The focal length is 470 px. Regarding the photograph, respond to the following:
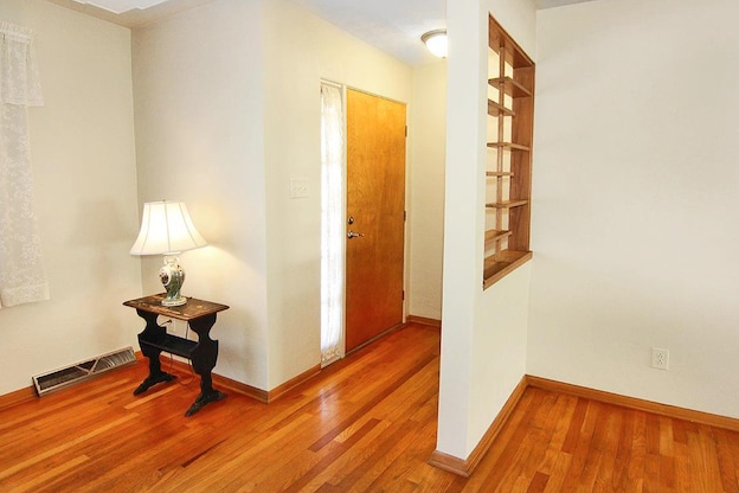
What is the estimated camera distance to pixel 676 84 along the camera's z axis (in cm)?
247

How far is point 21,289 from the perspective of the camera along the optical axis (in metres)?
2.67

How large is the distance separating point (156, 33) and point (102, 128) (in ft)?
2.35

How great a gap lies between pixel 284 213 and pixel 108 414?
1496mm

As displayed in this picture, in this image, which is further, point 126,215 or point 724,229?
point 126,215

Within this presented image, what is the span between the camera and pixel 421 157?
408 cm

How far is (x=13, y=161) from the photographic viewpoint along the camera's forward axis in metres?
2.60

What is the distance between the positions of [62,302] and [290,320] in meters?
1.46

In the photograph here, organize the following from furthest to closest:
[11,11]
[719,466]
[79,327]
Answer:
1. [79,327]
2. [11,11]
3. [719,466]

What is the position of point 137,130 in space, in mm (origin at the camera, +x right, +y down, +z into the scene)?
(-1616, -806, 3238)

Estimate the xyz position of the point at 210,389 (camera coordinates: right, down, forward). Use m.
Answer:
(-0.93, 0.84, 2.72)

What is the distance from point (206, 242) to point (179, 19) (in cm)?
139

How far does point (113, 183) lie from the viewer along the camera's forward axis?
124 inches

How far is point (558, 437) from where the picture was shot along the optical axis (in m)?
2.37

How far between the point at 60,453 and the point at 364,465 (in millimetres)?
1456

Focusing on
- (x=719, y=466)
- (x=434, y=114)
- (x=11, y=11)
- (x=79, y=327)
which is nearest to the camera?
(x=719, y=466)

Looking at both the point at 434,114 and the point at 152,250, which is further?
the point at 434,114

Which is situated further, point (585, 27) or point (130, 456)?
point (585, 27)

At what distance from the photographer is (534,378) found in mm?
2964

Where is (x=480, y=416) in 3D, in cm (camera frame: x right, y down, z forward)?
(52, 81, 221)

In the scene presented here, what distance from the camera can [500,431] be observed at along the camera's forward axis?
7.97 ft

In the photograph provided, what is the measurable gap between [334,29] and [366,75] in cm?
46

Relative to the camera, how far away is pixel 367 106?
348 cm
